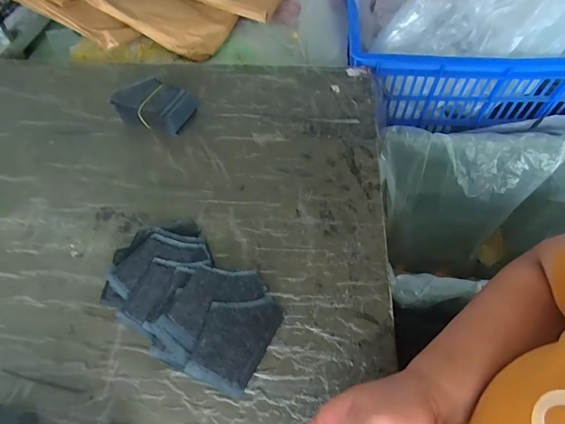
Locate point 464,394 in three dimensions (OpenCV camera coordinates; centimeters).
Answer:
(14.2, 14.2, 27.9)

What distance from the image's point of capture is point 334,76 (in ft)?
2.09

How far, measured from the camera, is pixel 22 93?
0.63m

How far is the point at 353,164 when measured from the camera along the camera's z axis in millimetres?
522

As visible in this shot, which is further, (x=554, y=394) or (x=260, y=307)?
(x=260, y=307)

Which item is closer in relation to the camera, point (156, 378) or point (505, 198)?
point (156, 378)

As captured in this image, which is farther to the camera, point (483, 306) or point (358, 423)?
point (483, 306)

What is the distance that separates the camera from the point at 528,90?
669mm

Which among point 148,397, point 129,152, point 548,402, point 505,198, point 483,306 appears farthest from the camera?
point 505,198

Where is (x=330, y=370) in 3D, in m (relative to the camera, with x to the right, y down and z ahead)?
(0.049, 0.163, 0.369)

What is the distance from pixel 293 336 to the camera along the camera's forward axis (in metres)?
0.39

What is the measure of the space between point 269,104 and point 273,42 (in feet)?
0.81

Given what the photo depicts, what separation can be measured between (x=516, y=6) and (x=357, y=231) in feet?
1.74

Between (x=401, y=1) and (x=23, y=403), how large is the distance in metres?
0.85

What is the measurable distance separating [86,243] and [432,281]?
0.48 m

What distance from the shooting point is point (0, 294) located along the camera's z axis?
0.44m

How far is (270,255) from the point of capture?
1.470 feet

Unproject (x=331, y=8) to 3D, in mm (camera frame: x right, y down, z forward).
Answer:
(107, -442, 781)

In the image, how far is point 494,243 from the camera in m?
0.83

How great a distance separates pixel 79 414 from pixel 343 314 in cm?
29.1

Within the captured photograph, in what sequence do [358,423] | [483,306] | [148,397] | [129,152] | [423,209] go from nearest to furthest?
[358,423] → [483,306] → [148,397] → [129,152] → [423,209]

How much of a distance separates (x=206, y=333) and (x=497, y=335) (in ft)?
0.91

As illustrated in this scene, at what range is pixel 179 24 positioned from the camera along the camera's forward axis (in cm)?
73.8
